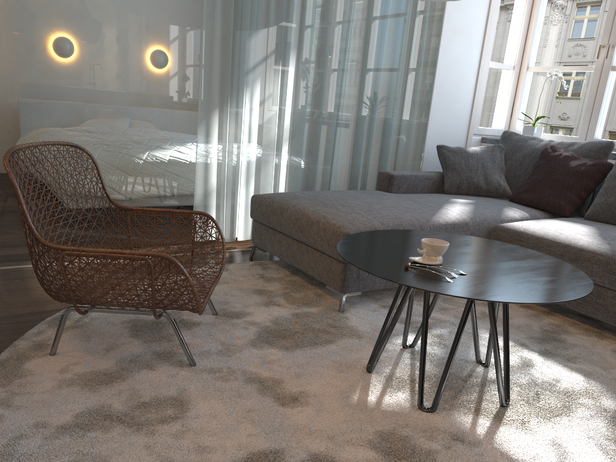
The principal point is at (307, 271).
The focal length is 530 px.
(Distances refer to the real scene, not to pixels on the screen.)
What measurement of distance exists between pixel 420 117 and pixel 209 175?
5.62ft

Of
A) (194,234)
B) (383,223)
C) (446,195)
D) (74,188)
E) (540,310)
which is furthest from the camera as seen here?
(446,195)

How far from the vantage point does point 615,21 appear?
3.72 m

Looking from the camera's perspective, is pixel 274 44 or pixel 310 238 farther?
pixel 274 44

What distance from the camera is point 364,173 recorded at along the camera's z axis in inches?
150

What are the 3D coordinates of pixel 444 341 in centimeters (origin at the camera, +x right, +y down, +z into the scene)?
(59, 31, 230)

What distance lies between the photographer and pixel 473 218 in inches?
115

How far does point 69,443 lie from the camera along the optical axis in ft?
4.72

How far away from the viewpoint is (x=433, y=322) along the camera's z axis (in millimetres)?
2506

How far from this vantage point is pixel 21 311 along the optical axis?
2.25m

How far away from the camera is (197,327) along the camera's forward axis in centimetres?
222

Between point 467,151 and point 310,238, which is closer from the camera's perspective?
point 310,238

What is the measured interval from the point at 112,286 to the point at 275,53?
1.84 m

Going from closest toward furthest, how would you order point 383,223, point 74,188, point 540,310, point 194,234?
point 74,188, point 194,234, point 383,223, point 540,310

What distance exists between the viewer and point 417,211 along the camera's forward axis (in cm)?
287

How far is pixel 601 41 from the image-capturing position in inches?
150

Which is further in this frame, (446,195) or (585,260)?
(446,195)

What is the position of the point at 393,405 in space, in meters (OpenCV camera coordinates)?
(0.28, 0.44, 1.76)

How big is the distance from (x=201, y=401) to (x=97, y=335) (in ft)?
2.07

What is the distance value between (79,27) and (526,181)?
2767 millimetres

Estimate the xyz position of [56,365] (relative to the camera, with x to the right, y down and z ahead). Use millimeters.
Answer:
(-863, 324, 1823)

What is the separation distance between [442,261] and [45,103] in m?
2.09

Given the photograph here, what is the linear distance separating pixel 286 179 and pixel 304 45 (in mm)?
825
